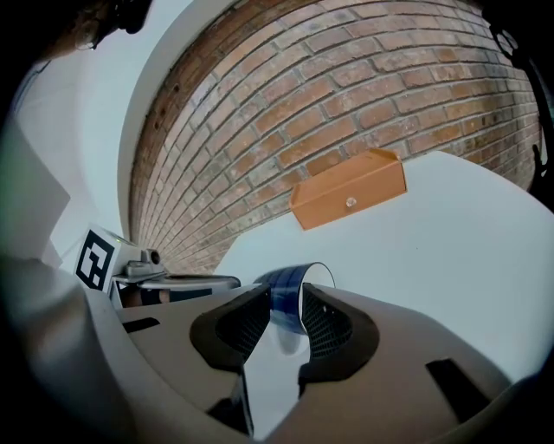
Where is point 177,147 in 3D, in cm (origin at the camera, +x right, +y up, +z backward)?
(-42.0, 29.2, -40.5)

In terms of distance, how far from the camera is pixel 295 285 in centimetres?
12.0

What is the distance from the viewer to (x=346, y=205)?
9.79 inches

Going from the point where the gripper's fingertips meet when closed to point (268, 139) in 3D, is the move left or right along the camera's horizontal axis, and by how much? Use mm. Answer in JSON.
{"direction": "left", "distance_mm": 28}

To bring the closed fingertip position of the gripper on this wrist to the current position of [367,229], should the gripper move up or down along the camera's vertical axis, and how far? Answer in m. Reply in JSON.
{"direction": "up", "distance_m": 0.037}

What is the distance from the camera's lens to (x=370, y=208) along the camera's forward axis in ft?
0.77

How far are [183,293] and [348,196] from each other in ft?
0.94

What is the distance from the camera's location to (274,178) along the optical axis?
40.0 cm

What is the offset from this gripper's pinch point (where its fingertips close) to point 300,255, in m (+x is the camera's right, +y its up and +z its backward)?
(0.047, -0.018, -0.151)

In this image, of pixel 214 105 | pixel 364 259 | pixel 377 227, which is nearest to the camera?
pixel 364 259

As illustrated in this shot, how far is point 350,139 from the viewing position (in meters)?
0.29

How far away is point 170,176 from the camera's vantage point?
1.615 feet

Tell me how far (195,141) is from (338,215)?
52.3 centimetres

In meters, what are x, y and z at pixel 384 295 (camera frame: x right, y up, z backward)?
(0.119, -0.086, -0.115)

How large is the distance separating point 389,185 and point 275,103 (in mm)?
335

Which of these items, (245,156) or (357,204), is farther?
(245,156)

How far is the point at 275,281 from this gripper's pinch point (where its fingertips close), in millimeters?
27

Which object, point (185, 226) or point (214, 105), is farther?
point (185, 226)

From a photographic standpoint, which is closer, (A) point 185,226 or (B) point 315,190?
(B) point 315,190

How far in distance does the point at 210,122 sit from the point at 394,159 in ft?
1.65

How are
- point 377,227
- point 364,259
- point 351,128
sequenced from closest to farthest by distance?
point 364,259, point 377,227, point 351,128

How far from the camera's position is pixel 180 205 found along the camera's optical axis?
0.58m

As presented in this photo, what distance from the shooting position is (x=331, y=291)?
0.09 meters

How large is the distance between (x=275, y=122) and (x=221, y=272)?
1.579 ft

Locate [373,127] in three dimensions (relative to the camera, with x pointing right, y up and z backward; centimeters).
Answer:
(23.7, 24.0, -25.2)

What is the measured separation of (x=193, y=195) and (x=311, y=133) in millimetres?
537

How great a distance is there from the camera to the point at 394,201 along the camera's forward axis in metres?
0.21
